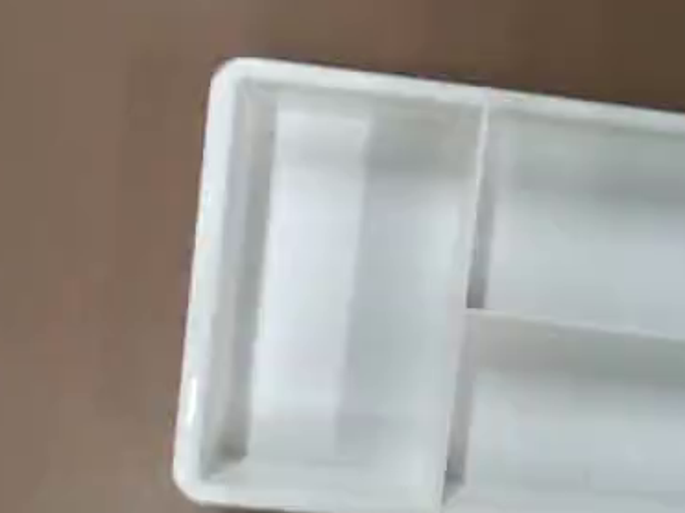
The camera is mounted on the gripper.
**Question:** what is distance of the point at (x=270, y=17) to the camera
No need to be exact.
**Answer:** Approximately 27 cm

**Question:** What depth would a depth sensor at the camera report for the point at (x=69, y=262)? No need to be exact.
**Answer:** Approximately 27 cm

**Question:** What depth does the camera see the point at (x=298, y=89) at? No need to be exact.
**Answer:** Approximately 25 cm

